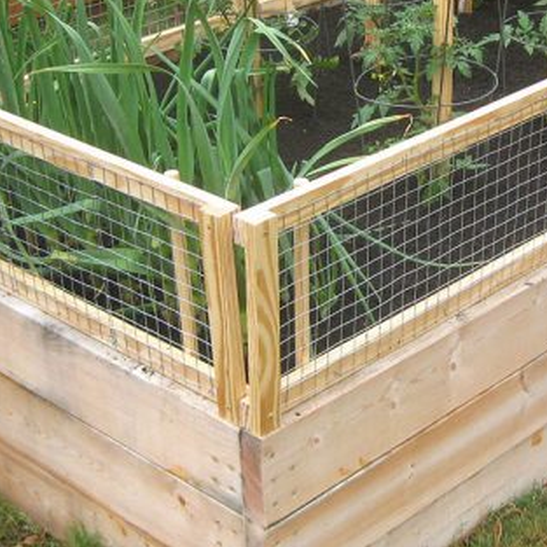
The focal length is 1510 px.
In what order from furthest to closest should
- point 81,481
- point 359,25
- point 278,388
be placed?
point 359,25, point 81,481, point 278,388

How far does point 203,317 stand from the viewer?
2884 mm

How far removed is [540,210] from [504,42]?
63cm

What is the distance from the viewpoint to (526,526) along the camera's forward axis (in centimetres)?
311

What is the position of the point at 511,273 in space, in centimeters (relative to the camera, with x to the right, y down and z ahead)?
(47, 0, 302)

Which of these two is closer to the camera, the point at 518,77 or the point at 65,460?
the point at 65,460

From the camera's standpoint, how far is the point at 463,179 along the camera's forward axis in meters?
3.45

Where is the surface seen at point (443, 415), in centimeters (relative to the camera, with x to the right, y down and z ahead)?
(32, 27, 291)

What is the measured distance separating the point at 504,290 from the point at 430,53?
1120 mm

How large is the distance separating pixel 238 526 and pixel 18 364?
2.05 ft

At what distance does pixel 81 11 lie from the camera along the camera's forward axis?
130 inches

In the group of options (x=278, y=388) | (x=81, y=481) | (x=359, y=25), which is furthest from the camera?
(x=359, y=25)

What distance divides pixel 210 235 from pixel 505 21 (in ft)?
7.89

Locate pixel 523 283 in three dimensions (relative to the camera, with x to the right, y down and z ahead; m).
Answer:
(0.50, 0.02, 3.03)

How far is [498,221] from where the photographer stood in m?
3.38

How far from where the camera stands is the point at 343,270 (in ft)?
9.65

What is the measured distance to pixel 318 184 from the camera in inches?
99.4

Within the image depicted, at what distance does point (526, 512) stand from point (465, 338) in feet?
1.56

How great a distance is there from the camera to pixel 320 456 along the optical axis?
2.65 m

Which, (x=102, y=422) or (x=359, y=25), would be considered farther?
(x=359, y=25)

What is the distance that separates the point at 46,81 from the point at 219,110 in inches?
17.8

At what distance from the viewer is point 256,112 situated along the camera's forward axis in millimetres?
3411

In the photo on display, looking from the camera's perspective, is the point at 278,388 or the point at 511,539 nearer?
the point at 278,388
